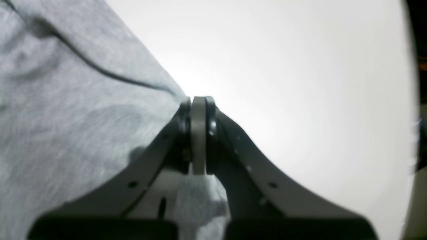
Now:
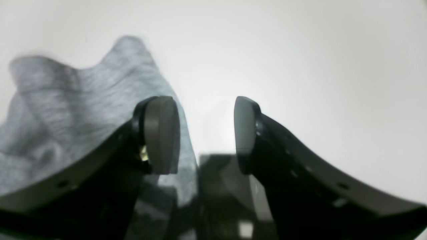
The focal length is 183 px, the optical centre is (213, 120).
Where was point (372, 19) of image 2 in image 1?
[265, 36]
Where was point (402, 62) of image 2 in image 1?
[276, 64]
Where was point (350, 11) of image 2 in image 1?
[255, 29]
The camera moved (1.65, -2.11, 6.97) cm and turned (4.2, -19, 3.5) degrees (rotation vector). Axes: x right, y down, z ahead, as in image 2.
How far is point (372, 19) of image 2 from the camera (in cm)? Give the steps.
Same point in image 1: (265, 36)
Lens distortion: small
Corrected for the turn = (265, 36) rotated by (-4.2, 19, -3.5) degrees = (331, 34)
Parallax in x = 331 - 372 = -41 px
Pixels from centre = 331 - 213 = 118 px
Depth = (focal length × move right - pixels from centre × move ahead) / parallax = (183 × 1.65 - 118 × 6.97) / (-41) = (301.95 - 822.46) / (-41) = -520.51 / (-41) = 12.7 cm
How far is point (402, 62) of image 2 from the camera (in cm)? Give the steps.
Same point in image 1: (276, 64)
Lens distortion: small
Corrected for the turn = (276, 64) rotated by (-4.2, 19, -3.5) degrees = (349, 63)
Parallax in x = 349 - 402 = -53 px
Pixels from centre = 349 - 213 = 136 px
Depth = (focal length × move right - pixels from centre × move ahead) / parallax = (183 × 1.65 - 136 × 6.97) / (-53) = (301.95 - 947.92) / (-53) = -645.97 / (-53) = 12.2 cm
